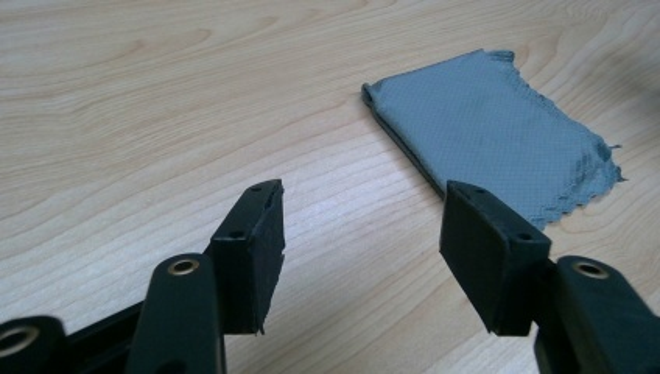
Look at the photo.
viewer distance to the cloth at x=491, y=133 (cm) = 21
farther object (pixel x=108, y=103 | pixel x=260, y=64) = pixel x=260, y=64
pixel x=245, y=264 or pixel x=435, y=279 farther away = pixel x=435, y=279
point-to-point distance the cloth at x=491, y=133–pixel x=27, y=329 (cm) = 22
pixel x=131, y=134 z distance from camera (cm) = 17
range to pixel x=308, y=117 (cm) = 20
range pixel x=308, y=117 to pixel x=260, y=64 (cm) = 5
